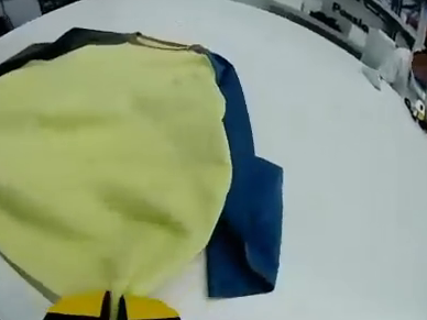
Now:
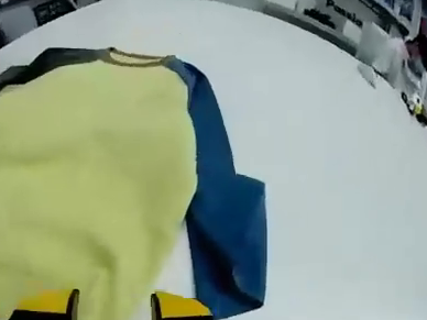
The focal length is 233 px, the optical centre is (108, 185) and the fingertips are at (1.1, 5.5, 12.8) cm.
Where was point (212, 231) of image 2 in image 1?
[229, 208]
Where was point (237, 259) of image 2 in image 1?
[251, 239]
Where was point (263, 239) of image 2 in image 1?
[278, 221]
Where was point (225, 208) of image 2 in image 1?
[242, 187]
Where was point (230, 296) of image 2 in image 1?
[242, 276]
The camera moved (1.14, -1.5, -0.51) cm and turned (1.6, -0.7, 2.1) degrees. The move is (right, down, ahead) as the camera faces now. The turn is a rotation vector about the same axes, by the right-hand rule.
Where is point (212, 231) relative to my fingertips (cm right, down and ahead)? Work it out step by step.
Same point in image 1: (229, 208)
Lens distortion: too large to triangulate
Estimated depth ≈ 17.1 cm
Right of the camera ≈ 8.4 cm
Down from the camera ≈ 3.7 cm
From the fingertips = (right, down, depth) − fingertips = (8.4, 3.7, 17.1) − (1.1, 5.5, 12.8) = (7.3, -1.8, 4.3) cm
Between the fingers? no
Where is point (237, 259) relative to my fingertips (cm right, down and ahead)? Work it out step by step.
Same point in image 1: (251, 239)
Lens distortion: too large to triangulate
Estimated depth ≈ 15.5 cm
Right of the camera ≈ 10.1 cm
Down from the camera ≈ 5.8 cm
From the fingertips = (right, down, depth) − fingertips = (10.1, 5.8, 15.5) − (1.1, 5.5, 12.8) = (9.0, 0.3, 2.7) cm
Between the fingers? no
